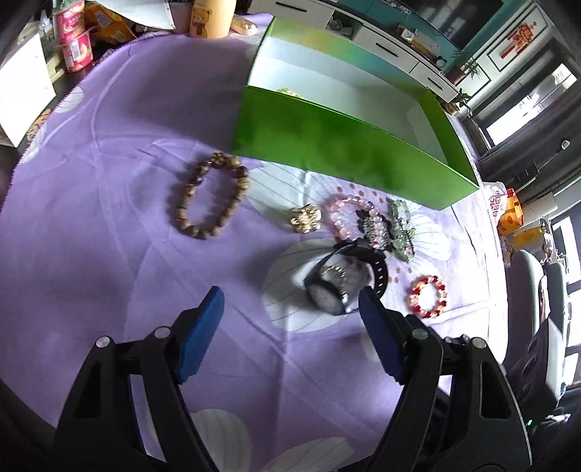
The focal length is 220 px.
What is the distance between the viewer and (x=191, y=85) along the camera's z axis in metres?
0.19

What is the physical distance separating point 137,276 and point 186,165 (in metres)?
0.09

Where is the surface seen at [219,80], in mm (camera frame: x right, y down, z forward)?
(-82, -174, 209)

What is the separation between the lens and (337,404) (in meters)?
0.14

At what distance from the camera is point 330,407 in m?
0.13

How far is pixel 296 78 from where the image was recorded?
25.3 cm

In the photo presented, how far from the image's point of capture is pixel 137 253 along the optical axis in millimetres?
127

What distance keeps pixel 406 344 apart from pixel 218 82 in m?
0.28

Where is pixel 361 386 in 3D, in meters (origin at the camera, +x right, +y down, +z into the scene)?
(0.059, 0.131, 0.146)

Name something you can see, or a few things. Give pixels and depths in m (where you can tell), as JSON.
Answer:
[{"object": "black watch", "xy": [341, 279], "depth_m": 0.175}, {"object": "pink bead bracelet", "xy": [350, 217]}, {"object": "gold flower brooch", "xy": [307, 217], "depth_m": 0.169}]

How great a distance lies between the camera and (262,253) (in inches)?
6.32

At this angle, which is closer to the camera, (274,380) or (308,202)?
(274,380)

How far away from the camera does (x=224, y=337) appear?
131 mm

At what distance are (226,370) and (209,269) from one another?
70mm

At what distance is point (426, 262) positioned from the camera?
8.58 inches

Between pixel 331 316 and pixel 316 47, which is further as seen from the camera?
pixel 316 47

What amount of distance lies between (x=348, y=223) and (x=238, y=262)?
103mm
